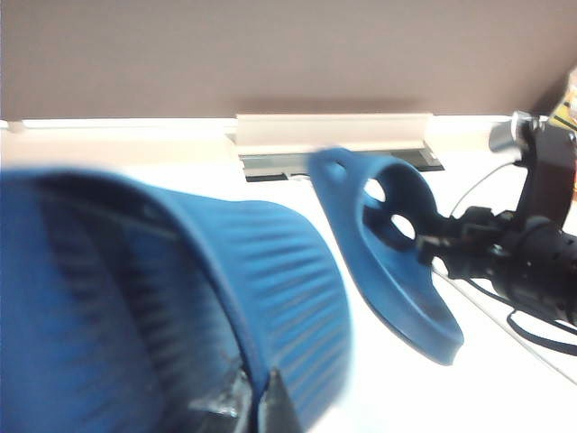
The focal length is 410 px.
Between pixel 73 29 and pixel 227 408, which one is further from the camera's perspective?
pixel 73 29

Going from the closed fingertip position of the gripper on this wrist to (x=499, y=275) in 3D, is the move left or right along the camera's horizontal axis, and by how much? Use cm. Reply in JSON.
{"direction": "right", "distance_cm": 15.2}

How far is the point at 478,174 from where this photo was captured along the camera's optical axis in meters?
0.76

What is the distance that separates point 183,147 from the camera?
662 mm

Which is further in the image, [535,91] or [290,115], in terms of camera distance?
[535,91]

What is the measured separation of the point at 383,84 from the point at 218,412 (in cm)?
71.7

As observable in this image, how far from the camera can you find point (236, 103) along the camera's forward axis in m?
0.67

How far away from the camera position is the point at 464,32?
681 mm

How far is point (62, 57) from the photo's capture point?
0.55 metres

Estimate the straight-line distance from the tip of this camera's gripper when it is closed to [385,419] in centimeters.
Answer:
39.4

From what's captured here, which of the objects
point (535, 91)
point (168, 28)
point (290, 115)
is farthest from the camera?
point (535, 91)

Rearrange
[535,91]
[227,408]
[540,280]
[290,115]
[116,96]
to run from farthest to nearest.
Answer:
[535,91] → [290,115] → [116,96] → [540,280] → [227,408]

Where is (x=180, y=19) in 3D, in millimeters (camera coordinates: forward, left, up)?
(546, 153, 263)

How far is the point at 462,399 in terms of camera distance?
46.3 cm

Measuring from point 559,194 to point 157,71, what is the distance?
531 mm

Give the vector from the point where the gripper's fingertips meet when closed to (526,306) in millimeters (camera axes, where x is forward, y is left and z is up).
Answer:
(186, -166, -23)

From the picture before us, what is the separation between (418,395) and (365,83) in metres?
0.50

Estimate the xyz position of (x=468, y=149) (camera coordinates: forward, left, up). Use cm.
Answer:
(80.7, -33.8, 13.4)

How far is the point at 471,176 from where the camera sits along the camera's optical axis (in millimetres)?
750

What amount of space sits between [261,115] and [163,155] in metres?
0.17

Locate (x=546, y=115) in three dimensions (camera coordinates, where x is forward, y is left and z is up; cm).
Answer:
(90.1, -54.9, 22.3)

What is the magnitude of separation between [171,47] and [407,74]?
1.300ft

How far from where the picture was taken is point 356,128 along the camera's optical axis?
2.409 feet

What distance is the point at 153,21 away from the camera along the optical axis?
539 mm

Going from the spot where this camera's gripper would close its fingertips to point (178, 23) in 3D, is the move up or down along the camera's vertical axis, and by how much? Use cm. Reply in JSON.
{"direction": "up", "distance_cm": 29.7}

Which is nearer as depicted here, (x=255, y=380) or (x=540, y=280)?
(x=255, y=380)

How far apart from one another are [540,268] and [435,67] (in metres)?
0.55
